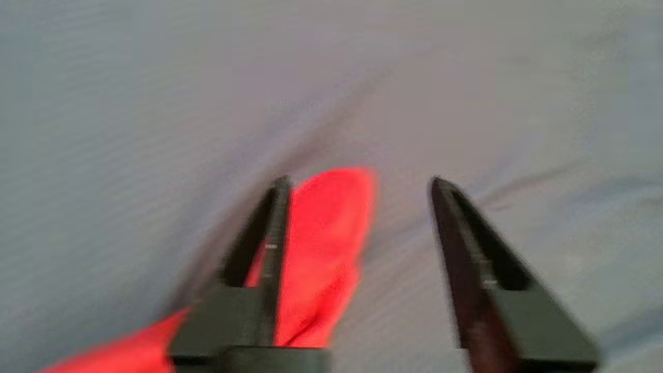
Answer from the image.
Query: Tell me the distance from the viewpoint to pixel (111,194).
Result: ~209 millimeters
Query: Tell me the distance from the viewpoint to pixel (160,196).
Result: ~216 millimeters
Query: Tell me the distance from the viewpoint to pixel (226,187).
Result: ~225 millimeters
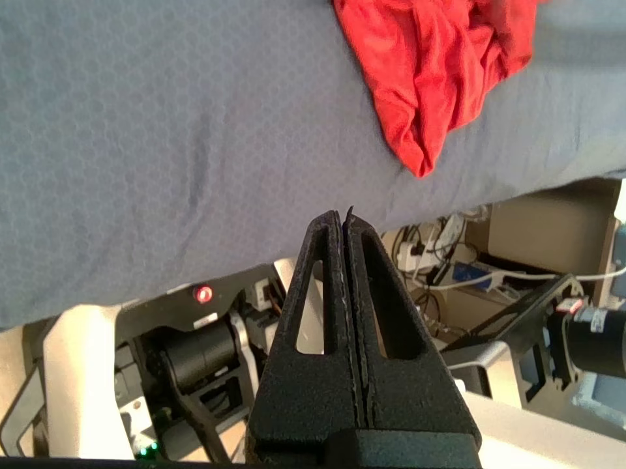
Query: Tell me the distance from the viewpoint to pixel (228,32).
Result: ~234 millimeters
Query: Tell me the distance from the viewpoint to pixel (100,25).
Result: ~191 millimeters
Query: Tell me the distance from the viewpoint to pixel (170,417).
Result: ~706 millimeters
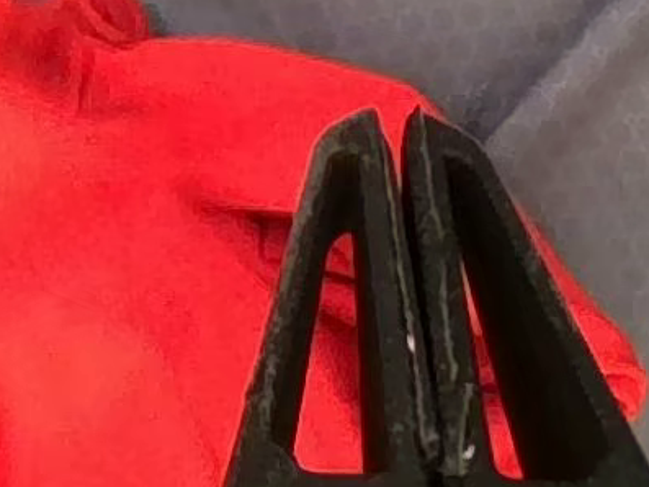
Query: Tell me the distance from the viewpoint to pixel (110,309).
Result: ~231 millimeters
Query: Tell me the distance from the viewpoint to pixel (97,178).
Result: ~240 millimeters
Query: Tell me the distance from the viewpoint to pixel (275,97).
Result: ~240 millimeters
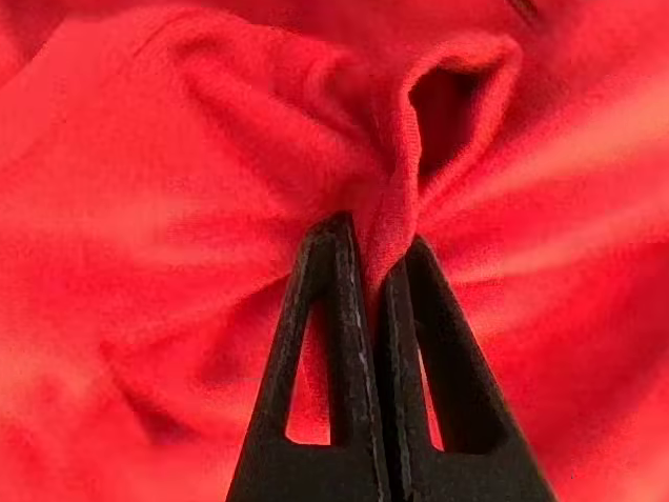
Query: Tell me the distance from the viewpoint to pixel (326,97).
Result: ~125 millimeters
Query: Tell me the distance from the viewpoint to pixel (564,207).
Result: ~138 millimeters
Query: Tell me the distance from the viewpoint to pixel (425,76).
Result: ~130 millimeters
